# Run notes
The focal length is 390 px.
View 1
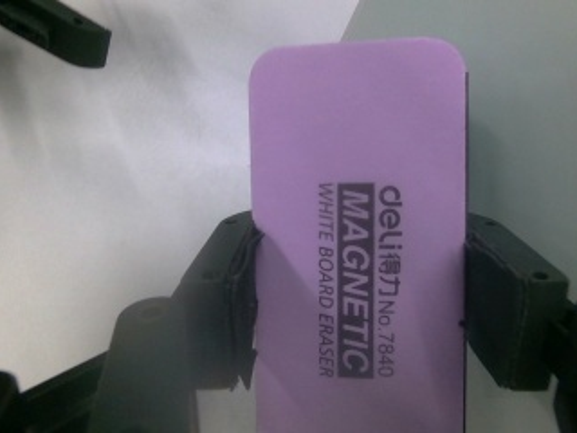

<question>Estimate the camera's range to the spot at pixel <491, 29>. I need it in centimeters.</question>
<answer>9.3 cm</answer>
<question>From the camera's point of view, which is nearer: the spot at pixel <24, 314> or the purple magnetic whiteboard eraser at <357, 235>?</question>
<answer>the purple magnetic whiteboard eraser at <357, 235></answer>
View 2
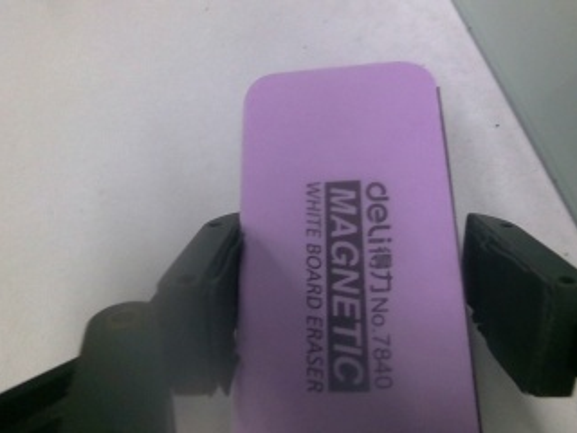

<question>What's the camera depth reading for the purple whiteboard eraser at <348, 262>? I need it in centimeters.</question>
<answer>7.4 cm</answer>
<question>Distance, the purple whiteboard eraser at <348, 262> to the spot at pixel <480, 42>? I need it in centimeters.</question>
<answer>9.9 cm</answer>
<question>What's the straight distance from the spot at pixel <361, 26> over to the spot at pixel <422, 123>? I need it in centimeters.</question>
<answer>7.6 cm</answer>
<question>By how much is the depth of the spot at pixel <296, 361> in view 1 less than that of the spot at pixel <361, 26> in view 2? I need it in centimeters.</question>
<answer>5.5 cm</answer>
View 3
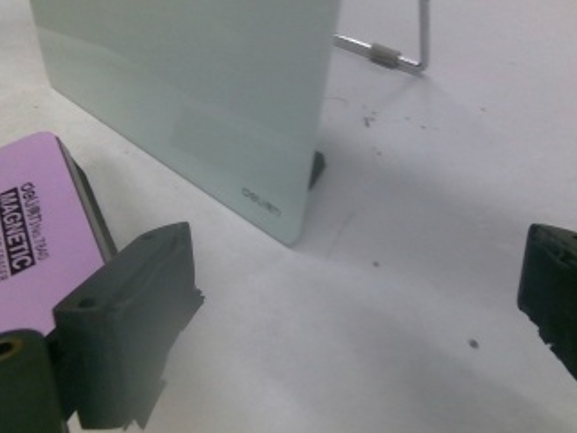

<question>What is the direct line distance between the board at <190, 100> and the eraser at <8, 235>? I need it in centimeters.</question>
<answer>8.8 cm</answer>
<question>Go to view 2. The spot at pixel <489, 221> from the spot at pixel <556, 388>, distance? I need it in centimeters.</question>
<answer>3.6 cm</answer>
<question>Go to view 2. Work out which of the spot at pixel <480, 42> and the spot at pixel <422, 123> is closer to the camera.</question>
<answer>the spot at pixel <422, 123></answer>
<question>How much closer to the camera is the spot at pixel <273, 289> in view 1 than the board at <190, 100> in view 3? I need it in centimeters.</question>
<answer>9.1 cm</answer>
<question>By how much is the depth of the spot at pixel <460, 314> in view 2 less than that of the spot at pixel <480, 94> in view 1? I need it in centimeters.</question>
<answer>2.7 cm</answer>
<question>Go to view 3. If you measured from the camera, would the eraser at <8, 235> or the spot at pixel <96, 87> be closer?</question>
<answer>the eraser at <8, 235></answer>
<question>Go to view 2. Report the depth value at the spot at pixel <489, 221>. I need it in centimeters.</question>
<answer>8.6 cm</answer>
